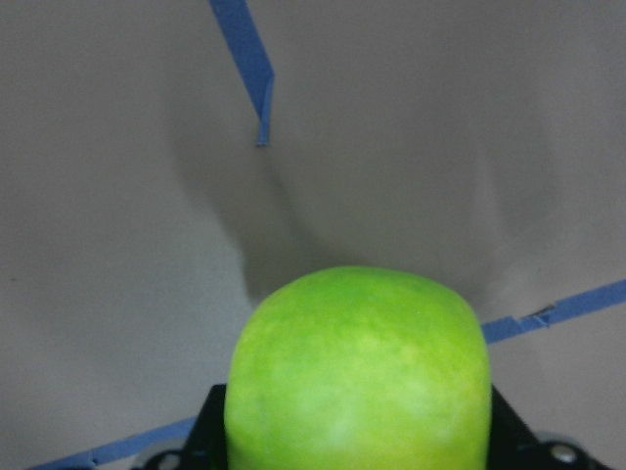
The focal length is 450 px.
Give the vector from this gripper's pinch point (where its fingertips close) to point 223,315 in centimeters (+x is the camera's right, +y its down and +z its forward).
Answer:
(-4.7, -2.7, 1.4)

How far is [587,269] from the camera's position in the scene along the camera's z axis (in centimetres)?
16.4

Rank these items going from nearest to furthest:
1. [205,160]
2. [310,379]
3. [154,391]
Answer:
[310,379] < [205,160] < [154,391]

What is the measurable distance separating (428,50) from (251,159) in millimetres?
64

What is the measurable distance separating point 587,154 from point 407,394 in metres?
0.098

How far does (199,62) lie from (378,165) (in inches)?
2.55

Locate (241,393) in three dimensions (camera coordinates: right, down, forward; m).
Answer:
(-0.021, 0.046, 0.132)

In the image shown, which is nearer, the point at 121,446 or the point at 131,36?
the point at 131,36

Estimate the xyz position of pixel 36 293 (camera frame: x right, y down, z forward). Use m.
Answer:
(-0.105, 0.022, 0.172)

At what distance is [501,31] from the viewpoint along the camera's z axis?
13.4 cm

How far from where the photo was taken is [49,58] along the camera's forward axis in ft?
0.456

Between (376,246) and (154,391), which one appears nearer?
(376,246)

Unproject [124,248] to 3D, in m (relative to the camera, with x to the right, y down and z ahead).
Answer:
(-0.068, 0.005, 0.164)

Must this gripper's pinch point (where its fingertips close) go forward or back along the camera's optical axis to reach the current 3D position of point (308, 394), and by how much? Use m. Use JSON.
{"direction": "back", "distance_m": 0.033}

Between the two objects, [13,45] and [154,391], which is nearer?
[13,45]

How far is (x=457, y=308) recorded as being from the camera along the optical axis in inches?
5.36

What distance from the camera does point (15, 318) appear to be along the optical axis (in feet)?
0.579

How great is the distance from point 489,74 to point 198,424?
0.133 m

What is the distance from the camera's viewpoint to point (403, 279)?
0.456 feet

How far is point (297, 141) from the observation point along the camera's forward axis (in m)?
0.148

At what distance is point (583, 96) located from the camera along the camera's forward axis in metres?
0.141

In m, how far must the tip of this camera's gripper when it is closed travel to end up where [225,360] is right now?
0.053

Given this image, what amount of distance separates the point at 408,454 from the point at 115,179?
12.4 centimetres

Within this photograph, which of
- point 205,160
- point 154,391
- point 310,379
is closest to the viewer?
point 310,379

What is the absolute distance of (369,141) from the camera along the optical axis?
0.148 meters

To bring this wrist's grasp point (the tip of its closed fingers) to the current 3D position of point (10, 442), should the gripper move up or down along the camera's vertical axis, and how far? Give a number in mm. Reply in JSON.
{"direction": "down", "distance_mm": 35}

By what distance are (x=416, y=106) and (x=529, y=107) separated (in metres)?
0.036
